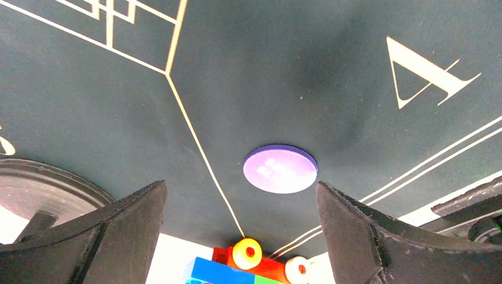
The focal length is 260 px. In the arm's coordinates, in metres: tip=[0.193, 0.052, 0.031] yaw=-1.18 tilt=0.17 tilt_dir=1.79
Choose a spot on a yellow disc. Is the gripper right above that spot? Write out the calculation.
Yellow disc: at (246, 251)
Spot straight below the gripper: (247, 161)
Gap right in the picture ≈ 0.000 m
Gap up in the picture ≈ -0.131 m
Picture right, in the arm's axes = (cos(yaw), sin(yaw)) = (cos(-1.18), sin(-1.18)) = (0.381, -0.925)
Picture up, in the arm's axes = (-sin(yaw), cos(yaw)) = (0.925, 0.381)
Move = gap right · picture right + gap up · picture up = 0.000 · (0.381, -0.925) + (-0.131) · (0.925, 0.381) = (-0.121, -0.050) m
New position = tip + move = (0.193, 0.052) + (-0.121, -0.050) = (0.072, 0.002) m
Distance to move = √((-0.121)² + (-0.050)²) = 0.131 m
Lined up (within 0.02 m)? 0.131 ≥ 0.02, so no
